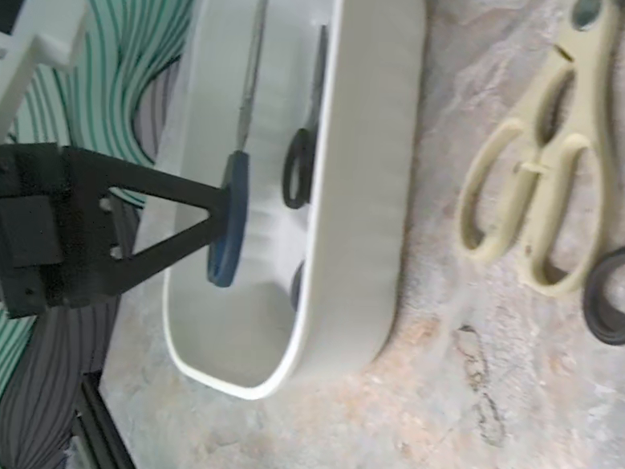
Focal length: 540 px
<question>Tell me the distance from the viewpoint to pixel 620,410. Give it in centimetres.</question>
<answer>About 18.0cm from the camera.</answer>
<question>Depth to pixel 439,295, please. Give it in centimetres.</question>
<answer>27.6cm or so.</answer>
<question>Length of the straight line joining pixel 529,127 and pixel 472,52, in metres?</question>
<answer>Looks like 0.070m.</answer>
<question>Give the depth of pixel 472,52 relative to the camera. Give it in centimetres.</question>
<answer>That's 28.1cm.</answer>
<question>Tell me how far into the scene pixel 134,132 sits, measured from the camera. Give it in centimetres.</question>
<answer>I'd estimate 67.9cm.</answer>
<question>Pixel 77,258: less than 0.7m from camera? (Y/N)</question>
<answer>Y</answer>
